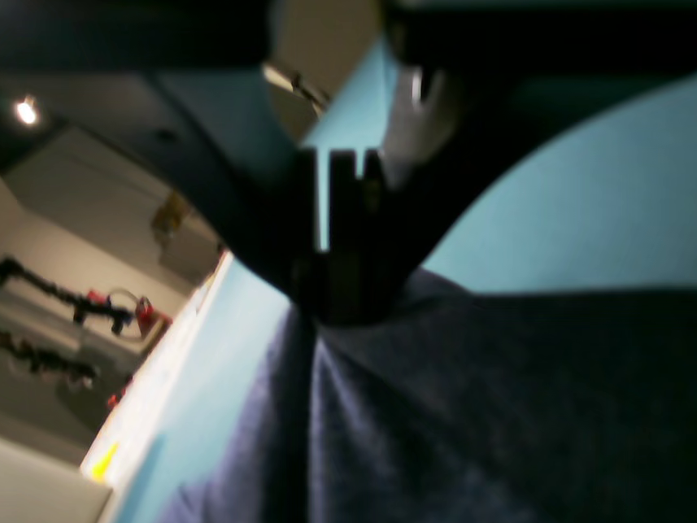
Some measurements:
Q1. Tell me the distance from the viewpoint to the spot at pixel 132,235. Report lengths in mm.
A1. 3822 millimetres from the camera.

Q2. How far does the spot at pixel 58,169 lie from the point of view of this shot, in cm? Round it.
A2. It's about 375 centimetres away.

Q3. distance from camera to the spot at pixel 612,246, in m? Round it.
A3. 0.12 metres from the camera.

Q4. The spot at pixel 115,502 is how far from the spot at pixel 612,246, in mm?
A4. Just about 630 millimetres.

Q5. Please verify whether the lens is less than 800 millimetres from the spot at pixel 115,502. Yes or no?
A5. yes

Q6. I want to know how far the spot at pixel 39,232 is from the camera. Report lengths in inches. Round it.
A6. 136 inches, roughly.

